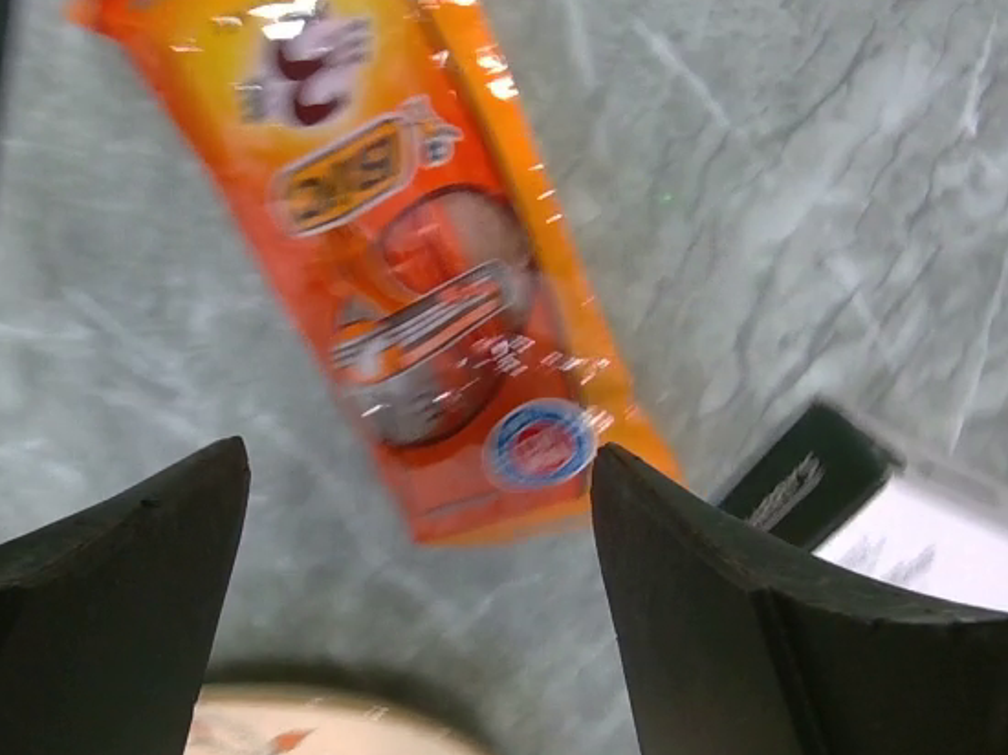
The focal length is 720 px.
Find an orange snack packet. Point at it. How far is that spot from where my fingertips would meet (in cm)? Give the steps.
Where the fingertips would meet: at (412, 453), depth ≈ 14.9 cm
Orange snack packet: at (325, 61), depth ≈ 13.8 cm
Ahead = object depth - fingertip depth = 13.8 - 14.9 = -1.1 cm
Right of the fingertips ≈ -1.6 cm
Down from the fingertips ≈ -7.7 cm
Straight-line distance = sqrt(ahead^2 + right^2 + down^2) = sqrt((-1.1)^2 + (-1.6)^2 + (-7.7)^2) = 7.9 cm
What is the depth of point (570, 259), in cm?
16.1
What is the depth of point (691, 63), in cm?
14.8
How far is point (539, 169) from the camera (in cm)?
15.3
